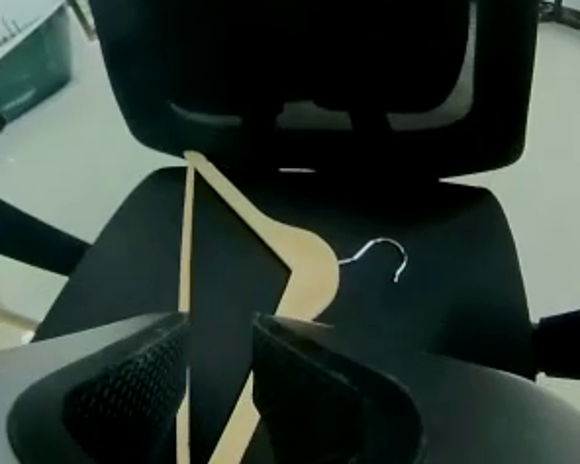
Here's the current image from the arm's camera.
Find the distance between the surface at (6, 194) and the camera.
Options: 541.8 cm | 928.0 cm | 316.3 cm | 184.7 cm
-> 184.7 cm
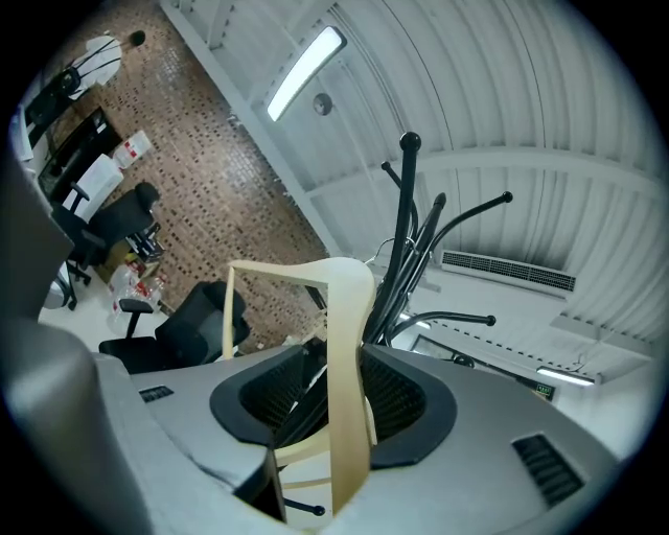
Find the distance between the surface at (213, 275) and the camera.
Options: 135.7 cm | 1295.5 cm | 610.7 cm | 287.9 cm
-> 287.9 cm
